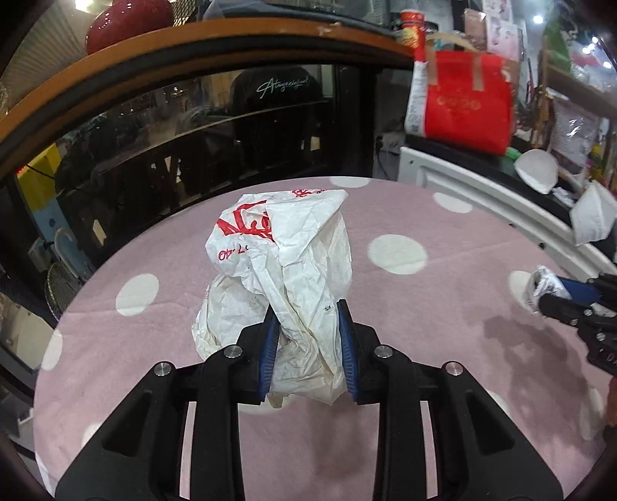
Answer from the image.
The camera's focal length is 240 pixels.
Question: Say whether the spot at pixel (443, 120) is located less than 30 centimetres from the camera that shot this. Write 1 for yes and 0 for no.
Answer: 0

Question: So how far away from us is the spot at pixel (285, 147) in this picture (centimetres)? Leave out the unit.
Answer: 106.3

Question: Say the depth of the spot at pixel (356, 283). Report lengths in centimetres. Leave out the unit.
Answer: 23.4

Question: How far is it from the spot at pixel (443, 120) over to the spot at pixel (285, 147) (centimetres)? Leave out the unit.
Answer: 78.0

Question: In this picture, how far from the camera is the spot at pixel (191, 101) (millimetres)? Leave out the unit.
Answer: 777

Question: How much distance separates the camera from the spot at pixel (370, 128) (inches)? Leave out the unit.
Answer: 39.4

